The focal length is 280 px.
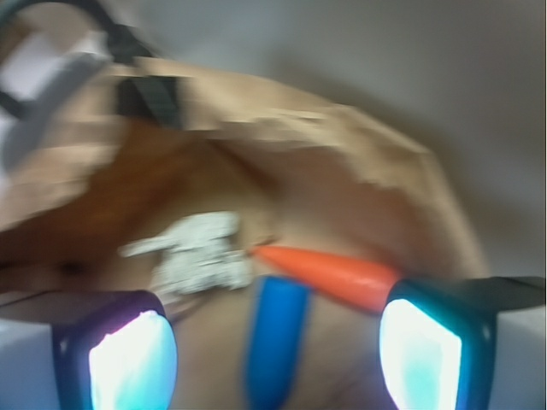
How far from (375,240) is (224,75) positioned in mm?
137

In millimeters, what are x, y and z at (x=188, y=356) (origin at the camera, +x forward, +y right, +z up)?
(197, -51, -105)

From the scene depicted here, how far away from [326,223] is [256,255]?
5.6 centimetres

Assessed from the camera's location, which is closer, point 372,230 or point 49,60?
point 372,230

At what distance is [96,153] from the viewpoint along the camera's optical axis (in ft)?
0.44

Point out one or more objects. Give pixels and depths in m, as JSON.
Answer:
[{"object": "blue bottle", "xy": [276, 338], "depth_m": 0.168}, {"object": "white paper", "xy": [198, 251], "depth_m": 0.177}]

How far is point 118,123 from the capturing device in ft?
0.41

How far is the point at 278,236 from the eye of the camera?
0.21 meters

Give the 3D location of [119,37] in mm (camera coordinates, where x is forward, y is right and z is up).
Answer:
(248, -130, 160)

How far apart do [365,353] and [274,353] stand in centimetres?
6.3

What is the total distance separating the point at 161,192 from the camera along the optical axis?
0.23 meters

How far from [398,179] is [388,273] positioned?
0.08 m

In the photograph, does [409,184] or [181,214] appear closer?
[409,184]

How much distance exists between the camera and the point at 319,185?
196mm

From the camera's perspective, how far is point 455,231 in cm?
10.2

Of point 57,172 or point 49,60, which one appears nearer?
point 57,172

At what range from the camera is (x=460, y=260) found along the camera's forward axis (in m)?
0.10

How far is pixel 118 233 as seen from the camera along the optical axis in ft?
0.74
